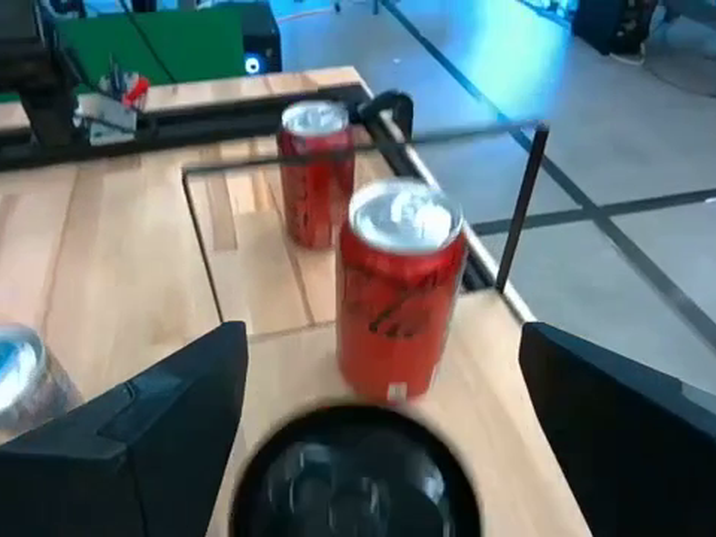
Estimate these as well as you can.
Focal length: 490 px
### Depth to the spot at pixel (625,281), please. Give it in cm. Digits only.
162.6

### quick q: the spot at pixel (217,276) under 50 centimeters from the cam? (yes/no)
Yes

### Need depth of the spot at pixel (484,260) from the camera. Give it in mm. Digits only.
426

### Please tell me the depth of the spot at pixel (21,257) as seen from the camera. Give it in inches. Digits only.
17.6

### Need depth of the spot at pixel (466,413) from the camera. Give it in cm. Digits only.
29.0

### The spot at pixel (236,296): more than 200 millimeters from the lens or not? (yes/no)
Yes

